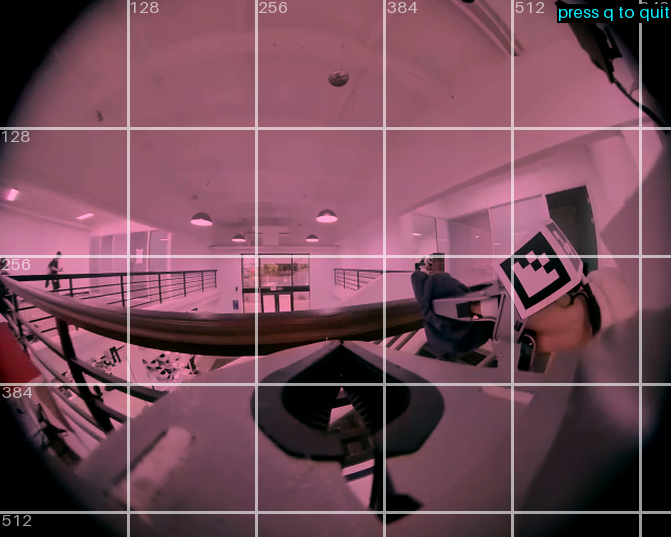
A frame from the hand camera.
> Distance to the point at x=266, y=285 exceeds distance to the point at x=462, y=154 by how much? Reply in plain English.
600 cm, approximately.
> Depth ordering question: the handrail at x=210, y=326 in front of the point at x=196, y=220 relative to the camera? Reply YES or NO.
YES.
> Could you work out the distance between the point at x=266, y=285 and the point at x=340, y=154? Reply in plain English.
That's roughly 671 cm.
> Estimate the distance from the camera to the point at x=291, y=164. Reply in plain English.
336 cm from the camera.
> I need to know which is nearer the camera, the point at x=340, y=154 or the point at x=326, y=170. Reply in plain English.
That's the point at x=340, y=154.
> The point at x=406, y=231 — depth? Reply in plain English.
Approximately 332 cm.
